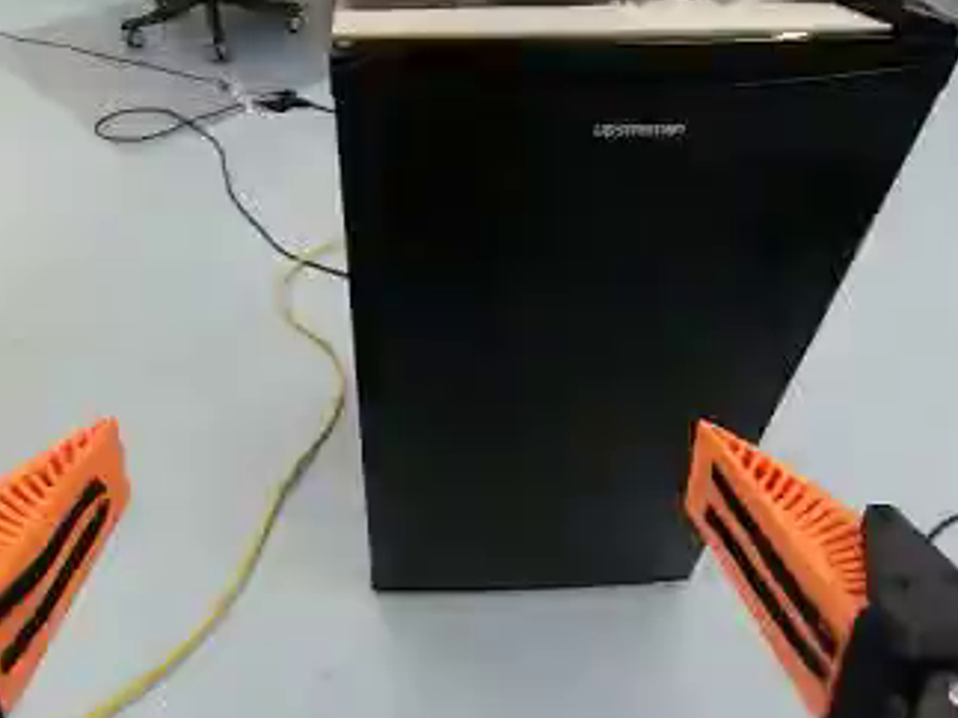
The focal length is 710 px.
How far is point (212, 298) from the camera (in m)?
1.471
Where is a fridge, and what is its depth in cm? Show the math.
Position in the image: (618, 292)
Edges: (349, 252), (865, 237)
Size in the image = √((865 - 349)² + (252 - 237)²) = 516 px
Real size ≈ 44.6 cm
Depth = focal length · real size / size in the image = 710 · 44.6 / 516 = 61.4 cm
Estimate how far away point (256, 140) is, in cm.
197.9
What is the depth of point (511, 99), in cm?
51.9
